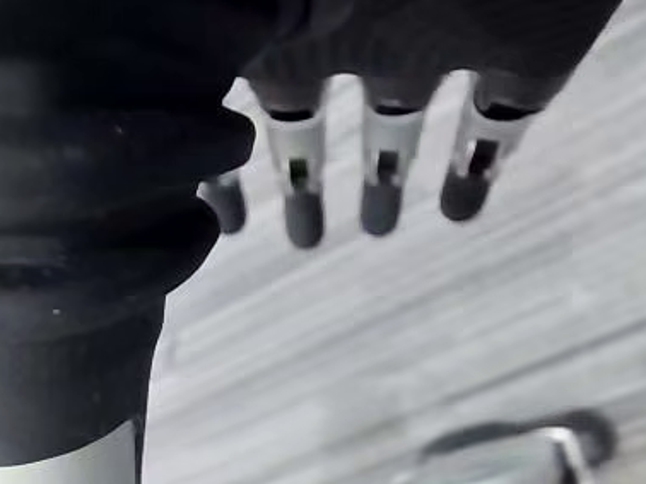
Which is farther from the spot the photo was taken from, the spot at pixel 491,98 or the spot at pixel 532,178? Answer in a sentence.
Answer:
Given the spot at pixel 491,98 and the spot at pixel 532,178, the farther one from the lens is the spot at pixel 532,178.
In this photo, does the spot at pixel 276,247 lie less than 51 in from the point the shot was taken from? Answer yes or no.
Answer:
Yes.
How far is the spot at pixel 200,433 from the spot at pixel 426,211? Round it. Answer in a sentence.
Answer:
The segment joining the spot at pixel 200,433 and the spot at pixel 426,211 has a length of 15 in.
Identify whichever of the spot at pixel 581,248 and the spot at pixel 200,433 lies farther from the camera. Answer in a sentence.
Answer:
Given the spot at pixel 581,248 and the spot at pixel 200,433, the farther one from the lens is the spot at pixel 200,433.
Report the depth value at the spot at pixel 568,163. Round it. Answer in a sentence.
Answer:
The spot at pixel 568,163 lies at roughly 20 in from the camera.
